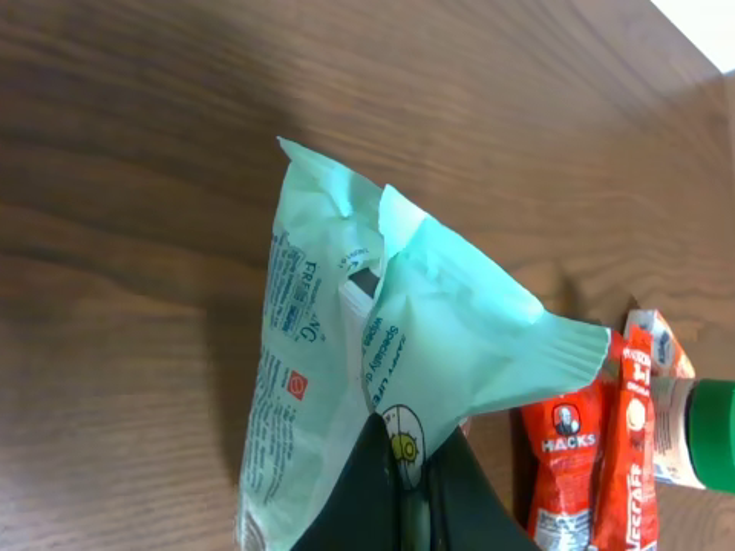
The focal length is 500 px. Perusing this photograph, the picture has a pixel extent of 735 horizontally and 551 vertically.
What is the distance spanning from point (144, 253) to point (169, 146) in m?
0.041

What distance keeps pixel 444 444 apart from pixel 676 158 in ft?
1.728

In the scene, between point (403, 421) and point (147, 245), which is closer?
point (403, 421)

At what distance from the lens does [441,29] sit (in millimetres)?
287

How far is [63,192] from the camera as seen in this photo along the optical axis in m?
0.166

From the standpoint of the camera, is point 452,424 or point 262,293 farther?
point 262,293

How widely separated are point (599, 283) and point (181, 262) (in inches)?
11.63

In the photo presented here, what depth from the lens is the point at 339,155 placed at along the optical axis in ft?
0.763

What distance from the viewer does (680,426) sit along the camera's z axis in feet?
0.912

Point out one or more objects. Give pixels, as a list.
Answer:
- pale green pouch (377,328)

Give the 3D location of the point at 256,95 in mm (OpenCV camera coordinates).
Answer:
(-46, -76, 212)

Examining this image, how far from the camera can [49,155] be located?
0.165 metres

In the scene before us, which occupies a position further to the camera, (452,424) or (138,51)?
(138,51)

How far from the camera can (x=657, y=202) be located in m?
0.439

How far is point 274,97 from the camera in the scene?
0.710 ft

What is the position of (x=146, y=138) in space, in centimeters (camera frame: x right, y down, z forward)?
(-7.9, -4.9, 18.3)

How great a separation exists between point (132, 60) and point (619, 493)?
0.975ft

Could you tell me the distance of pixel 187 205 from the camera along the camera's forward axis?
189mm
